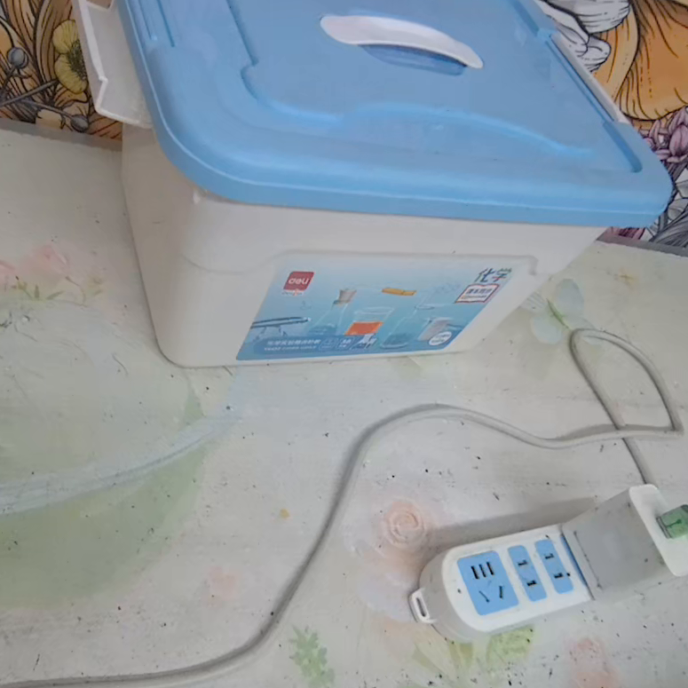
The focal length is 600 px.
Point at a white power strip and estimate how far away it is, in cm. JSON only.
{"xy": [494, 583], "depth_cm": 37.2}
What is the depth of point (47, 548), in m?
0.323
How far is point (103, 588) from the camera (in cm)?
32.3
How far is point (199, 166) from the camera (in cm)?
25.7
